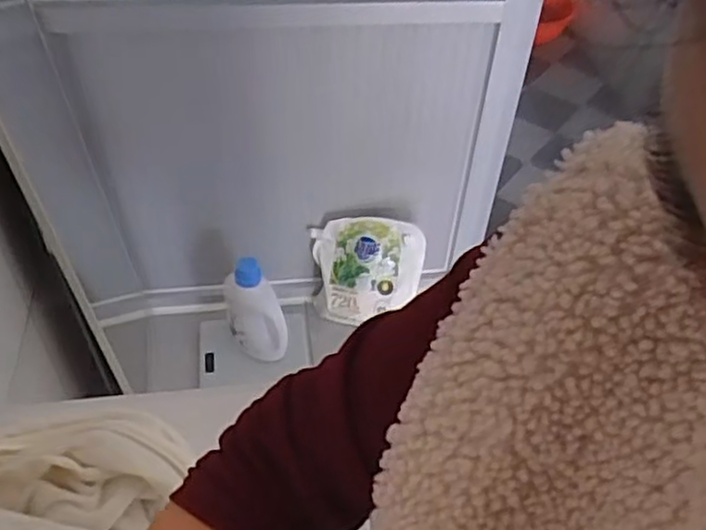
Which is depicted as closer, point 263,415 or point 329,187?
point 263,415

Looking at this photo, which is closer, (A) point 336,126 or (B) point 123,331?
(A) point 336,126

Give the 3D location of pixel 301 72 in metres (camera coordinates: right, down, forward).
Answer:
(-0.107, -0.403, 1.484)

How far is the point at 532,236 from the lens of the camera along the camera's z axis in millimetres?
264

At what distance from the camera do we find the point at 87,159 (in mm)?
1583

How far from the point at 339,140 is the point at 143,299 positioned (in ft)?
2.23

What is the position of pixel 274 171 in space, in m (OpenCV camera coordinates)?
(-0.191, -0.228, 1.721)

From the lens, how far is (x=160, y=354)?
195.5 centimetres

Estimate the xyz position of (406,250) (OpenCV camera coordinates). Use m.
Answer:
(0.135, -0.037, 1.777)

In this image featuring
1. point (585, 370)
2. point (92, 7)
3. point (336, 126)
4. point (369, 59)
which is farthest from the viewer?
point (336, 126)

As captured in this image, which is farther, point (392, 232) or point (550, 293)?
point (392, 232)

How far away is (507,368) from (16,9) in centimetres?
134.8

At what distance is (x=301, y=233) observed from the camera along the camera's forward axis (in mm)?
1851

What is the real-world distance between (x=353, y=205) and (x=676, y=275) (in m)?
1.61

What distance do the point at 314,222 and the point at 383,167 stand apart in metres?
0.23

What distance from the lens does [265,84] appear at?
1.49m

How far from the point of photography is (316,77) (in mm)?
1495

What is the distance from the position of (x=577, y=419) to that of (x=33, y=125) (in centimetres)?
146.3

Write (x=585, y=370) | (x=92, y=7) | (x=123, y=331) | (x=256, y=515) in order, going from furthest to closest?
(x=123, y=331)
(x=92, y=7)
(x=256, y=515)
(x=585, y=370)

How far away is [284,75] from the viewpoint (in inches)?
58.57

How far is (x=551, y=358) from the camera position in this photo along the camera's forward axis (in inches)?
9.74

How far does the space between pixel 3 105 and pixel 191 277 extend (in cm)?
64.3

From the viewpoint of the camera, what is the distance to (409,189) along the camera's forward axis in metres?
1.81
